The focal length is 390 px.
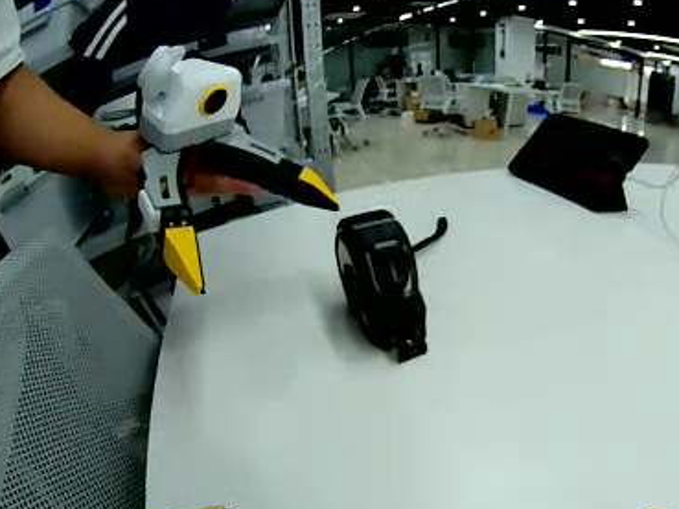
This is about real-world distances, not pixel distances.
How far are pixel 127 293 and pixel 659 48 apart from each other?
6.738m

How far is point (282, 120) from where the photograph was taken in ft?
4.074

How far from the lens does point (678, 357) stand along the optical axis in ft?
0.664

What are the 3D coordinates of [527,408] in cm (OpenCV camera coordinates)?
(11.2, 9.3, 20.2)

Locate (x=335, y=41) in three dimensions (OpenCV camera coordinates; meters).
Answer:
(-0.249, -3.331, 5.459)

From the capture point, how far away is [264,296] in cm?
37.5

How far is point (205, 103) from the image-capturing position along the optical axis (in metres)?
0.275

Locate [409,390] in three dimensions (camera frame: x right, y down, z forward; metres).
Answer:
(0.043, 0.087, 0.236)

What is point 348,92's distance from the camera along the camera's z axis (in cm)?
550.3

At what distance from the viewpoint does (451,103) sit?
4584 millimetres

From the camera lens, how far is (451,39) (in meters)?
5.167

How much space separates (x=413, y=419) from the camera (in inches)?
8.44

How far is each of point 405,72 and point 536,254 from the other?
5.793 metres

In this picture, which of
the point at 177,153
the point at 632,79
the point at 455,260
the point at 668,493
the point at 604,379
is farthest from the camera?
the point at 632,79

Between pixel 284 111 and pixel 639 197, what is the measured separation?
3.488 ft

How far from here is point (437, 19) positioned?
16.642ft

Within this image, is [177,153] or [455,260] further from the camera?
[455,260]

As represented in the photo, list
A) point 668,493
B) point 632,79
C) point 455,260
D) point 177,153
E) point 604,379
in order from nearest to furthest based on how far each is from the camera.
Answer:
point 668,493, point 604,379, point 177,153, point 455,260, point 632,79

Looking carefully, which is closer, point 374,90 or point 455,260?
point 455,260

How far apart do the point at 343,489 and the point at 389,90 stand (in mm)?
5882

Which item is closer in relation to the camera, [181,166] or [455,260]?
[181,166]

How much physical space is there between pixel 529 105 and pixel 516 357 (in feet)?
16.425

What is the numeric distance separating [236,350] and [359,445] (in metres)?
0.145
